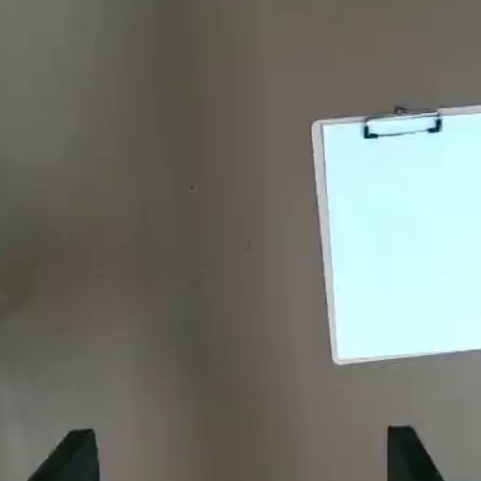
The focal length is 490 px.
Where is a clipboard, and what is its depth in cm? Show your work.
Position in the image: (411, 234)
Edges: (400, 108), (422, 355)
Size in pixels = sqrt((422 - 400)**2 + (355 - 108)**2) = 248 px
Actual size ~ 31.2 cm
Distance from the camera = focal length * actual size / size in pixels = 490 * 31.2 / 248 = 61.6 cm
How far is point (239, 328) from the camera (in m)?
0.626
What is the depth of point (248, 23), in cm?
58.6
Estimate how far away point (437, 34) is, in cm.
59.1
